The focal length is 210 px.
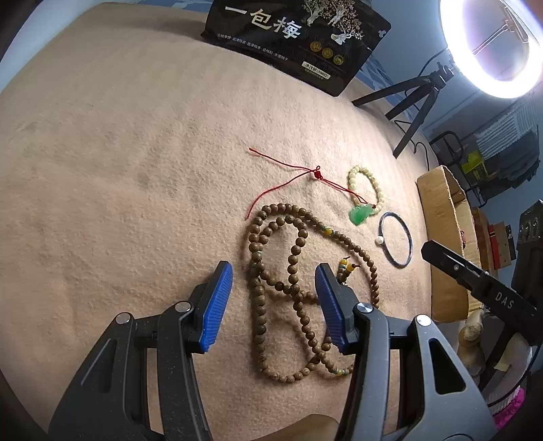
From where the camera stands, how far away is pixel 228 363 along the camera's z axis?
105 millimetres

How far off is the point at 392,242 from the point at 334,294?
175 mm

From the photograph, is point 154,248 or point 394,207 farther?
point 394,207

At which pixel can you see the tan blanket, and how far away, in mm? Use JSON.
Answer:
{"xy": [119, 153], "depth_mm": 118}

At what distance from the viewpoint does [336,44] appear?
0.217 metres

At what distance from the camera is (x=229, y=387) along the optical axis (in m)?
0.098

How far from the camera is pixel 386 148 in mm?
307

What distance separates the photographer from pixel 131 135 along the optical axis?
0.414 ft

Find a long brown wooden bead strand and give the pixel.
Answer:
(288, 288)

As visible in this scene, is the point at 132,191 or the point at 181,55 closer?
the point at 132,191

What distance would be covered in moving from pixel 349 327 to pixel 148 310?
0.107 m

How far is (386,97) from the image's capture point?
493 millimetres

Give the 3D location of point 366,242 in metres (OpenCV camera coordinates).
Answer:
(0.095, 0.029, 0.195)

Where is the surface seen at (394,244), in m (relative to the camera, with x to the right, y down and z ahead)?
(0.146, 0.037, 0.217)

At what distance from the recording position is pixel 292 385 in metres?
0.113

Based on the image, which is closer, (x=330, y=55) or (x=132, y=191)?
(x=132, y=191)

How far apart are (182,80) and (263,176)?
133 millimetres

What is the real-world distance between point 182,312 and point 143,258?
5.6 centimetres

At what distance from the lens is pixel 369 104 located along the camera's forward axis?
0.357 m
